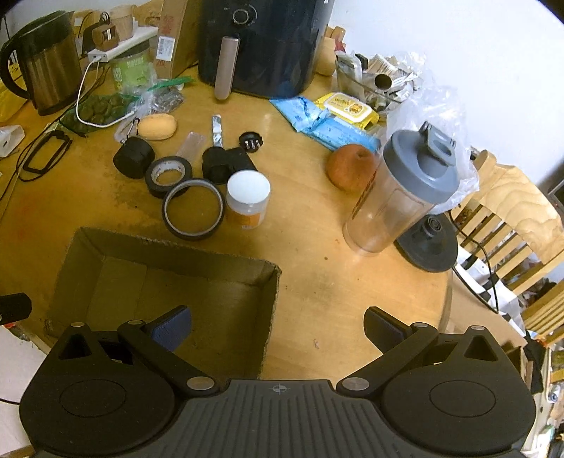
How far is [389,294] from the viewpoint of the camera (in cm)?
34.6

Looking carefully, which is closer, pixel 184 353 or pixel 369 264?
pixel 184 353

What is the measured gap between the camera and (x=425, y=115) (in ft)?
1.160

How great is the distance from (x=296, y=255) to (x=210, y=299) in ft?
0.414

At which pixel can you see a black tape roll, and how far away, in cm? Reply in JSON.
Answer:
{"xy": [169, 176], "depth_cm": 37.2}

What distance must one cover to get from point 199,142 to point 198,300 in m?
0.264

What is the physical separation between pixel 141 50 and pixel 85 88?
0.761 ft

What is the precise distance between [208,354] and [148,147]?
29.5 centimetres

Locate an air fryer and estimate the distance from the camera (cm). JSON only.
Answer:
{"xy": [264, 45], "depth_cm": 39.1}

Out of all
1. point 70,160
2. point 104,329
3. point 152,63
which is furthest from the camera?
point 152,63

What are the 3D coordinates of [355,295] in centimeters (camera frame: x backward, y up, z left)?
(-33.7, -6.7, -10.0)

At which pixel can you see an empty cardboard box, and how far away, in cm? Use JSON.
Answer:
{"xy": [105, 246], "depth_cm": 26.6}

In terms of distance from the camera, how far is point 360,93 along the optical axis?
1.536 ft

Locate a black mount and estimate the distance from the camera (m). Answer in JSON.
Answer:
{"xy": [225, 163], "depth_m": 0.350}

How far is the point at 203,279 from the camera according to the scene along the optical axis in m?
0.303

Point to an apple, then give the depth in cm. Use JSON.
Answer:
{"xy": [349, 167], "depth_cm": 37.5}

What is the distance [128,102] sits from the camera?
40.6 centimetres

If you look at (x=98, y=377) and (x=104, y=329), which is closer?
(x=98, y=377)

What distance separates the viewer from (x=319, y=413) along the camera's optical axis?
1.86 inches

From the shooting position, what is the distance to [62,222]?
0.303 meters

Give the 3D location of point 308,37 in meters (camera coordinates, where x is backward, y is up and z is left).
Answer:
(-0.392, 0.398, -0.057)

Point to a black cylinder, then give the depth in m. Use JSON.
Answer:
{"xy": [134, 156], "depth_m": 0.318}

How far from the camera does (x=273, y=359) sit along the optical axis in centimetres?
28.2
